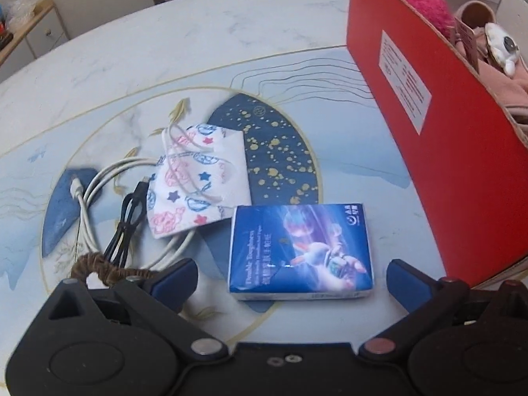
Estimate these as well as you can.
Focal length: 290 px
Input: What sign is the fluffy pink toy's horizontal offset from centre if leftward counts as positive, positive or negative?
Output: Negative.
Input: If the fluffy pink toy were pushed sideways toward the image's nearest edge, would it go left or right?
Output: Right.
